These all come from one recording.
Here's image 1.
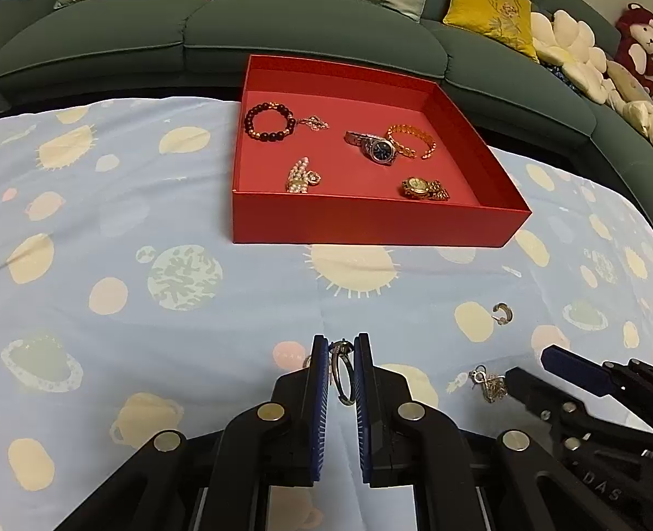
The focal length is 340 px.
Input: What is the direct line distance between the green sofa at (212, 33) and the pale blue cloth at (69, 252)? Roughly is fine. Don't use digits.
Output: Seven hundred twenty-one millimetres
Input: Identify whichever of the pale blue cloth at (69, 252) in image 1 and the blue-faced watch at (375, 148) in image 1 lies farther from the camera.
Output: The blue-faced watch
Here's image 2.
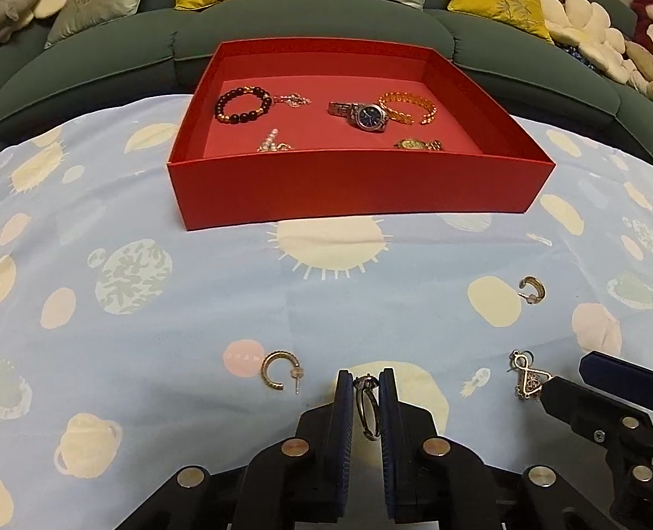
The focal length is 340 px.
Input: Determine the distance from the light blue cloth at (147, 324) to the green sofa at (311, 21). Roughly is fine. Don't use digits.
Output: Eight hundred two millimetres
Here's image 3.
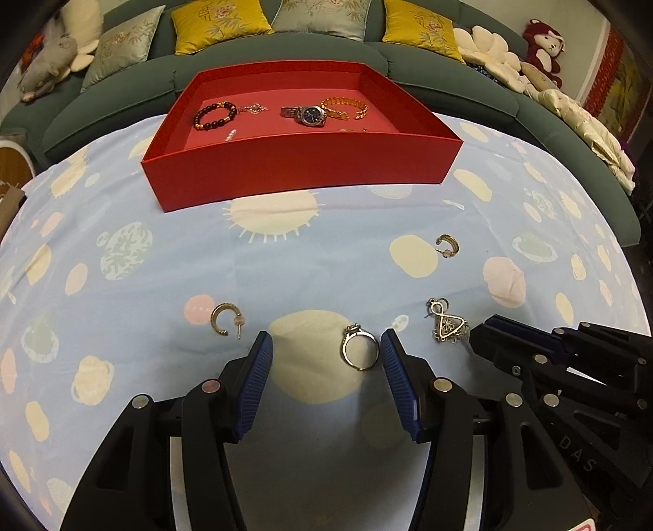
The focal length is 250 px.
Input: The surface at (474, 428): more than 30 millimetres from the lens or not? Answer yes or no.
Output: Yes
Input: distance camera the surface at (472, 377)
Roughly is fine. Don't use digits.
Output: One hundred twenty-two millimetres
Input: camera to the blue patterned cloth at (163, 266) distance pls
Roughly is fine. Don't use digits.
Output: One hundred thirty-eight millimetres
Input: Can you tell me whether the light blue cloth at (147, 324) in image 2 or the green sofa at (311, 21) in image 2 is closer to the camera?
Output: The light blue cloth
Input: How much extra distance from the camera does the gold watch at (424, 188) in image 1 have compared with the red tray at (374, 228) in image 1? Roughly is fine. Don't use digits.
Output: Fifty-two millimetres
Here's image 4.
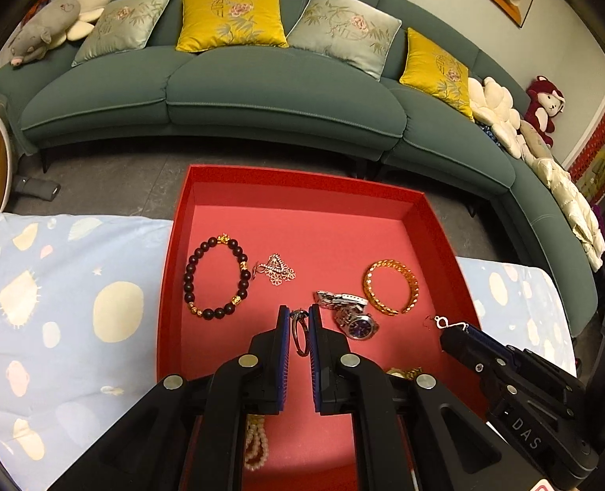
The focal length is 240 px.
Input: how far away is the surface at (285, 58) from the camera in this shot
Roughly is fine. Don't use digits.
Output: Six hundred nineteen millimetres
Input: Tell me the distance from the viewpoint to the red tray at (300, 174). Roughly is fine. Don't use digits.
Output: Two hundred six millimetres
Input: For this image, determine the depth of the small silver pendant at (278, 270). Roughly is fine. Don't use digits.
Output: Two hundred millimetres
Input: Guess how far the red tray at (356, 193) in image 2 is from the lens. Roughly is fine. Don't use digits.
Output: One hundred ninety-one millimetres
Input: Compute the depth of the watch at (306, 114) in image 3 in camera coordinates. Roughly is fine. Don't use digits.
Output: Two hundred twenty-eight millimetres
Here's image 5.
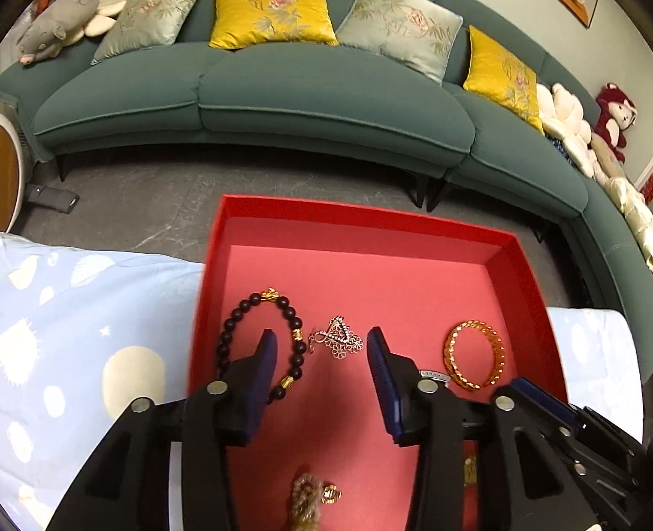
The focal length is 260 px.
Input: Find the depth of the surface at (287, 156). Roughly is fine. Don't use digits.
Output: Eight hundred eighty-eight millimetres
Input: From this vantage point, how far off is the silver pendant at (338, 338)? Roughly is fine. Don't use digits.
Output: One hundred sixty-five millimetres
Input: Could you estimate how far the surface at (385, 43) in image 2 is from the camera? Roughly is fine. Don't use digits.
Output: Three hundred twenty millimetres
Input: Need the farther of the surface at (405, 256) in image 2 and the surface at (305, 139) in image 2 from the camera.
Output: The surface at (305, 139) in image 2
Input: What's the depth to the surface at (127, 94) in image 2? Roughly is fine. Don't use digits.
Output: Seven hundred eight millimetres
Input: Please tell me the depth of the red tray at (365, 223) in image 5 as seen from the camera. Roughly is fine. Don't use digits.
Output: One hundred seventy-six millimetres
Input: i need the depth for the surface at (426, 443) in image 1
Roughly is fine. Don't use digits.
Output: Sixty-five millimetres
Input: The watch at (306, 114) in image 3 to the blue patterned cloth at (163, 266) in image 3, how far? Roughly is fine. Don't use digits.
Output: Two hundred four millimetres
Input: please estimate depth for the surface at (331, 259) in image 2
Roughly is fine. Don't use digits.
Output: One hundred eighty-four millimetres
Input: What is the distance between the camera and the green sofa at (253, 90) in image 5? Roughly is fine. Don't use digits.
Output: Four hundred eighty millimetres
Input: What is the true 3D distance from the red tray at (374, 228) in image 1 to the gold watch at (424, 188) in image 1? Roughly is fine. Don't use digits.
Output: Eighty-seven millimetres
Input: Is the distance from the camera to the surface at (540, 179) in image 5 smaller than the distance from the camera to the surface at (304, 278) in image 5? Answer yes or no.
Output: No
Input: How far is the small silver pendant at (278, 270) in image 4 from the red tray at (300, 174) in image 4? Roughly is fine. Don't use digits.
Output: Eighty-five millimetres
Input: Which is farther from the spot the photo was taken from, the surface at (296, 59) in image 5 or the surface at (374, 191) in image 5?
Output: The surface at (374, 191) in image 5
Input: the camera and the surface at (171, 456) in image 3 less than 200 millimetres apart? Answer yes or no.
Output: Yes
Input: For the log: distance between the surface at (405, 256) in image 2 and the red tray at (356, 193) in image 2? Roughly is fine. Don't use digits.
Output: Forty-six millimetres
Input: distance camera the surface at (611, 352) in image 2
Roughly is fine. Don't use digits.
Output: One hundred fifty-four millimetres
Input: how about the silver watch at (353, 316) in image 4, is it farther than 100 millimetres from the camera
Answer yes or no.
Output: Yes
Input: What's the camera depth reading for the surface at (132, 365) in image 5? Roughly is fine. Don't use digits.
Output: One hundred twenty-five millimetres
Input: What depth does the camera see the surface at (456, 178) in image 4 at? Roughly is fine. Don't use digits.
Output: Seven hundred ninety-seven millimetres
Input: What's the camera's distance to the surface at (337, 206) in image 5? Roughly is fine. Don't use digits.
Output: One hundred sixty-three millimetres
